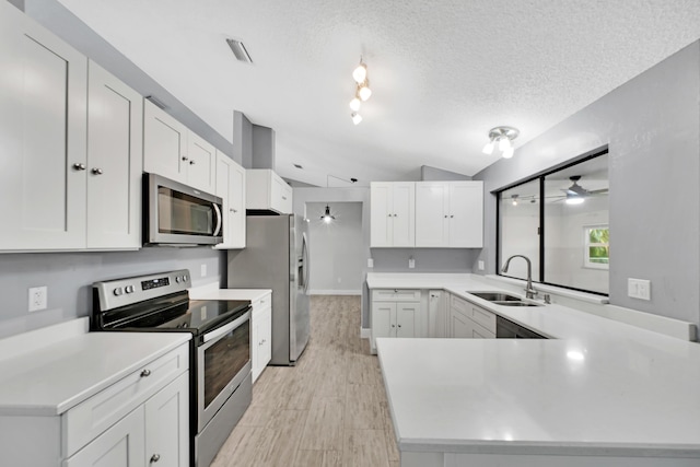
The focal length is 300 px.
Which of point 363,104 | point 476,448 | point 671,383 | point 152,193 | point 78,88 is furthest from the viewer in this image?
point 363,104

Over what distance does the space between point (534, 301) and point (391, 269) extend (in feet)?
6.20

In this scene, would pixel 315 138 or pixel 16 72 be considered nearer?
pixel 16 72

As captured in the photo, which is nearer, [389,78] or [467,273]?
[389,78]

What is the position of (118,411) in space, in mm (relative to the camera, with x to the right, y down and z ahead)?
(-893, 688, 1150)

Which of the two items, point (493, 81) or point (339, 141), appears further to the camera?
point (339, 141)

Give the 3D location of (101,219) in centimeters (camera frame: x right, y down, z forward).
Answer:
(-117, -7, 140)

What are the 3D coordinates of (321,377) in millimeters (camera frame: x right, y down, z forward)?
(-289, 1441, 2975)

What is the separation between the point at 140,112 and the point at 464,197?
334cm

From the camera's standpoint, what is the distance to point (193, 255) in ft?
8.84

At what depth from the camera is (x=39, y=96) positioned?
3.70ft

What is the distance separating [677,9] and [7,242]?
270 cm

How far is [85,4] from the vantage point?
1.72 meters

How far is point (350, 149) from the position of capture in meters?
3.73

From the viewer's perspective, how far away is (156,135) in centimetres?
180

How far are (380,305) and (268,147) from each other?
7.72 ft

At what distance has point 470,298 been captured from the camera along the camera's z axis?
2.66m

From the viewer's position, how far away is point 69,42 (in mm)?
1763

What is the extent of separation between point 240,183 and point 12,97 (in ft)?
6.68

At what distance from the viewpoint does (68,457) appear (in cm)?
97

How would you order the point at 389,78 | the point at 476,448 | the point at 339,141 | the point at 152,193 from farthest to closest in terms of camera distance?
1. the point at 339,141
2. the point at 389,78
3. the point at 152,193
4. the point at 476,448

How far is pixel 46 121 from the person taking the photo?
1151mm

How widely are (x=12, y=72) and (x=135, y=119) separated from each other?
580 mm
